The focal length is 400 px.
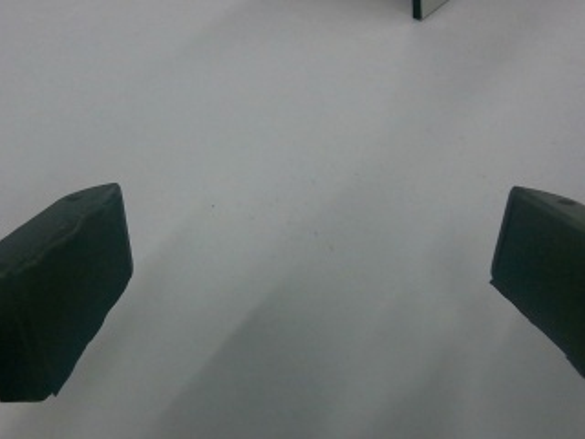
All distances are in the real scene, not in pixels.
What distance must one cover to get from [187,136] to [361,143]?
75 mm

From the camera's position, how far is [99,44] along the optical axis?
21.9 centimetres

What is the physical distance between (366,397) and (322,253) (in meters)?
0.047

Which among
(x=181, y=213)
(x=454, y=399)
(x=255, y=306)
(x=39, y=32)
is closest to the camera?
(x=454, y=399)

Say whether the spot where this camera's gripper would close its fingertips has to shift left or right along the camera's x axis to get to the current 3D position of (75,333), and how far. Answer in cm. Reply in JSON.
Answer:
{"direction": "left", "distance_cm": 4.2}

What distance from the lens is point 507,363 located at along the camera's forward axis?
0.110 meters

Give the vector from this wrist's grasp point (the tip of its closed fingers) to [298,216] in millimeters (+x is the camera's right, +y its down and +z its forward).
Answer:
(0, 4, 36)

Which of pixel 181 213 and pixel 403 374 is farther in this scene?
pixel 181 213

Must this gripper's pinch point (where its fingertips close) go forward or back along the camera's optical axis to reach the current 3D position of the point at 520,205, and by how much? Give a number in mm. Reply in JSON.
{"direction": "back", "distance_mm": 26}

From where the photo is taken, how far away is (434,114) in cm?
16.3

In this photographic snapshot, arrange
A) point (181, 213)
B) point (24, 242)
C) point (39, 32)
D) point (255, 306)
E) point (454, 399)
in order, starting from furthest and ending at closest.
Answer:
point (39, 32), point (181, 213), point (255, 306), point (454, 399), point (24, 242)

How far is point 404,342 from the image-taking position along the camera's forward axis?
0.116 meters

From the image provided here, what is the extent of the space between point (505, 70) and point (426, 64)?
0.033 meters

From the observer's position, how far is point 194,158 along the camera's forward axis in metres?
0.165

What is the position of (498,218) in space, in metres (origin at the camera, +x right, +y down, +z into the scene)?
(0.069, 0.000, 0.135)

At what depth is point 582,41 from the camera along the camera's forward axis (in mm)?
176

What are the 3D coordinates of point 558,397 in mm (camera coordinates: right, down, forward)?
(70, 47, 105)

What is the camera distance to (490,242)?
0.131 metres

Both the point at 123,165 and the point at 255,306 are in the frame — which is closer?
the point at 255,306

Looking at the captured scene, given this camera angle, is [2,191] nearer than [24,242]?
No

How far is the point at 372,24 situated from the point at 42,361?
199mm

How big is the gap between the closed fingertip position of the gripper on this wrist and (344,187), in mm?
44

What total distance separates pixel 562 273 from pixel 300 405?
2.89 inches

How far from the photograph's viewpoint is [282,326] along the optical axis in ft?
0.403

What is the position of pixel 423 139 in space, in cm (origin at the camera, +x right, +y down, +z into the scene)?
(5.1, -3.1, 15.6)

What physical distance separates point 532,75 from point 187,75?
15.6 cm

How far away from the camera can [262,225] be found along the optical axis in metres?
0.143
